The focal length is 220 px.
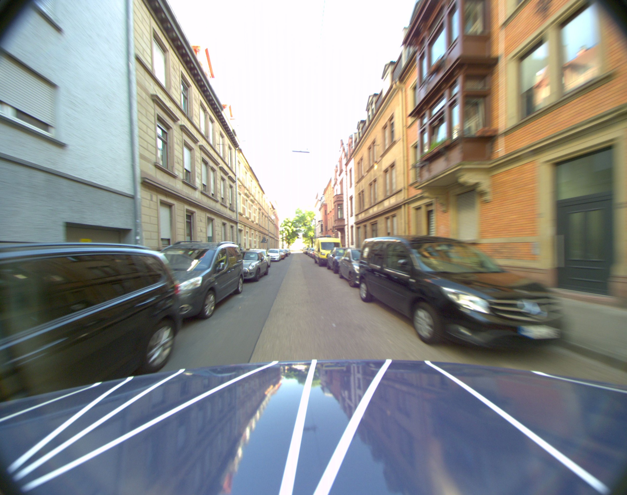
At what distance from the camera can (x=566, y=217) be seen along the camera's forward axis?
5.38 meters

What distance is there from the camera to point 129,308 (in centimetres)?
240

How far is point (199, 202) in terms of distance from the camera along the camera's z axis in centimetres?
1271

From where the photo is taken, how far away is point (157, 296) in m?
2.91

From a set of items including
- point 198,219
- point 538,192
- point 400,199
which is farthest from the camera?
point 400,199

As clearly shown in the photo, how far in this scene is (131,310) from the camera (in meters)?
2.48

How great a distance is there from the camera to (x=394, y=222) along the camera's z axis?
1487 centimetres

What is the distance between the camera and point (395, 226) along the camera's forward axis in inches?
578

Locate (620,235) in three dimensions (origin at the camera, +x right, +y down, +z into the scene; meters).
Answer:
(6.03, -0.29, 4.34)

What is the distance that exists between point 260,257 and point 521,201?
10.6m

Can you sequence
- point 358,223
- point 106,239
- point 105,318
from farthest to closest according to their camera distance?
point 358,223 → point 106,239 → point 105,318

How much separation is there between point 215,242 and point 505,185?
1527 centimetres

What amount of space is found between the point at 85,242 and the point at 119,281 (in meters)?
5.89

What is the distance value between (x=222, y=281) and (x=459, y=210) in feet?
30.0

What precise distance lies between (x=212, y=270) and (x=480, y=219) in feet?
28.6

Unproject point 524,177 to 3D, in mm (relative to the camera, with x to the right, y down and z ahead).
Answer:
(5864, -2021, 6171)

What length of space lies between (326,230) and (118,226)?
130 ft

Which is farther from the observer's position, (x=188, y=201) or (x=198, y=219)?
(x=198, y=219)

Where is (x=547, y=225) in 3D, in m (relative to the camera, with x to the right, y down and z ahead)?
(5.99, -0.62, 5.65)

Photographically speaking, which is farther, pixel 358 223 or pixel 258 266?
pixel 358 223

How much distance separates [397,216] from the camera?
550 inches

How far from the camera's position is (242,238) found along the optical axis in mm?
23242

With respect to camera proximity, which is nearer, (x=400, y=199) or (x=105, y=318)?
(x=105, y=318)
